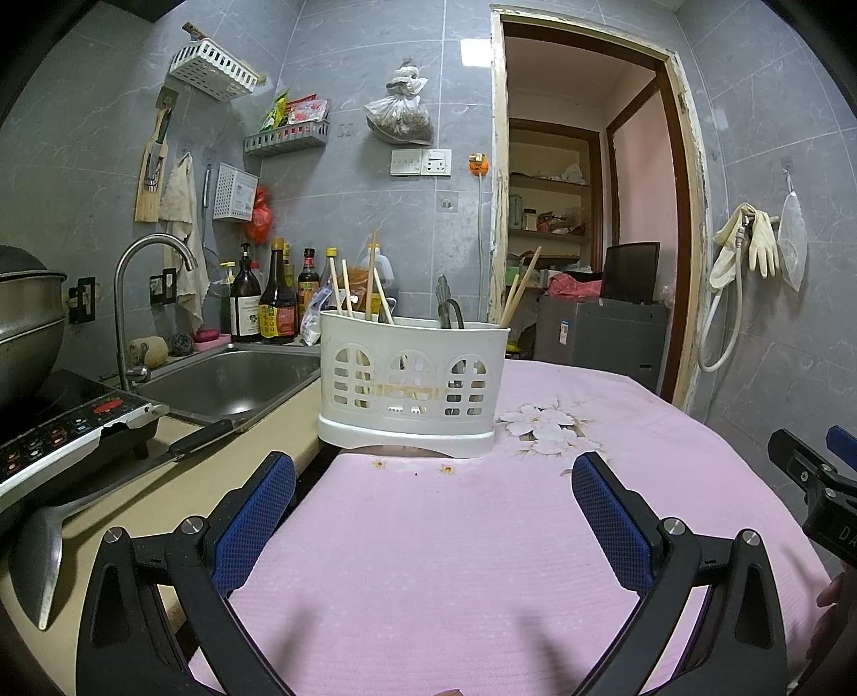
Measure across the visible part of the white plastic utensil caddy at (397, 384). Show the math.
Actual span ≈ 17.4 cm
Endpoints: (321, 378), (497, 392)
Span in the image = sqrt((497 - 321)^2 + (392 - 378)^2) = 177 px
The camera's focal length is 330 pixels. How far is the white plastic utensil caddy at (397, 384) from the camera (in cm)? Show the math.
Depth = focal length * actual span / span in the image = 330 * 17.4 / 177 = 32.4 cm
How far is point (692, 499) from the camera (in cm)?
21.6
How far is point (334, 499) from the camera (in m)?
0.240
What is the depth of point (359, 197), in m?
0.851
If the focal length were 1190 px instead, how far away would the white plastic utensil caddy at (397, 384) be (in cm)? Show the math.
Depth = focal length * actual span / span in the image = 1190 * 17.4 / 177 = 117.0 cm
